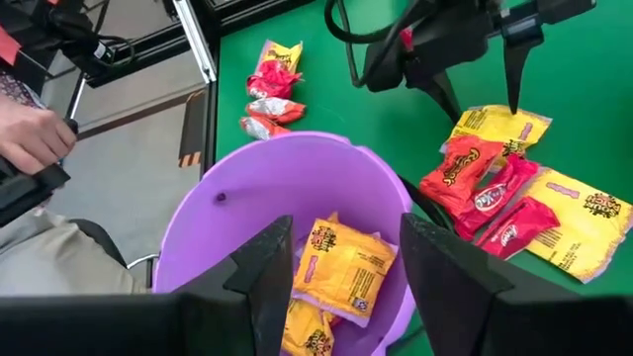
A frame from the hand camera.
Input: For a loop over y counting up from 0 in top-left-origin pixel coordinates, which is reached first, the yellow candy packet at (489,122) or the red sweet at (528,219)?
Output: The yellow candy packet
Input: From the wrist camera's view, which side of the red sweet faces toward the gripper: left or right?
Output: Left
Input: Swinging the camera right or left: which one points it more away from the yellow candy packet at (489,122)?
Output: Left
